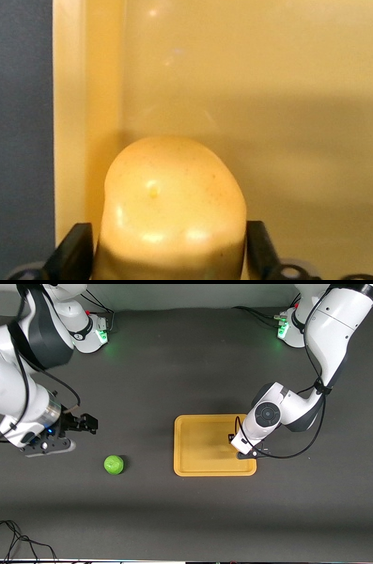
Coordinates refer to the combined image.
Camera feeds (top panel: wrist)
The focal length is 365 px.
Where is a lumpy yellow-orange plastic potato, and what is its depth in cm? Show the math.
Location: (168, 226)
Edges: (100, 230), (244, 248)
Apparent size = sqrt((244 - 100)^2 + (248 - 230)^2) = 145 px
True size: about 5.6 cm
Depth = focal length * true size / apparent size = 365 * 5.6 / 145 = 14.1 cm
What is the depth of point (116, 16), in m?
0.170
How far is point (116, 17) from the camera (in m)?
0.170
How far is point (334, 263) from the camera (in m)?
0.209
